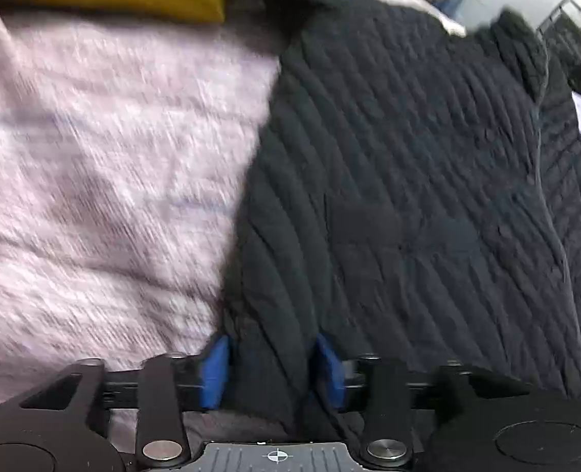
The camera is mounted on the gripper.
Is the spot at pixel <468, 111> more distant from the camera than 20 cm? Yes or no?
yes

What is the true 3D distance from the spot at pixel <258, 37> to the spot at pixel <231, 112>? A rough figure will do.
roughly 12 cm

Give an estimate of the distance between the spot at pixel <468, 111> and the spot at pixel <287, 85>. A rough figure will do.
roughly 20 cm

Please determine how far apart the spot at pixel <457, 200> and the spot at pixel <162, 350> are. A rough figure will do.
roughly 23 cm

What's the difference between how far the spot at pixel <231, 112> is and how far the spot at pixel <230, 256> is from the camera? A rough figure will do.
roughly 6 cm

